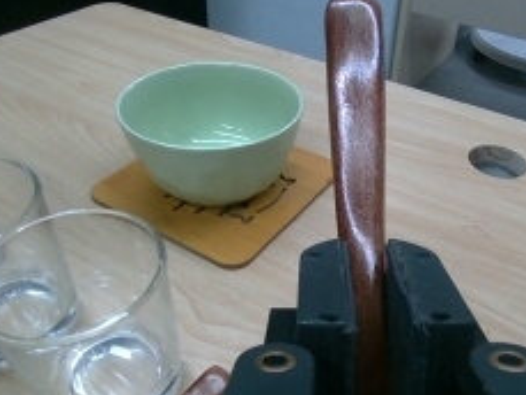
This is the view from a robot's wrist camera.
A gripper closing on the pale green bowl at (207, 113) needs an opening of about 102 mm.
From where the picture was taken, the pale green bowl at (207, 113) is about 382 mm away.
The segment joining the pale green bowl at (207, 113) and the coaster at (223, 233) has a length of 108 mm.
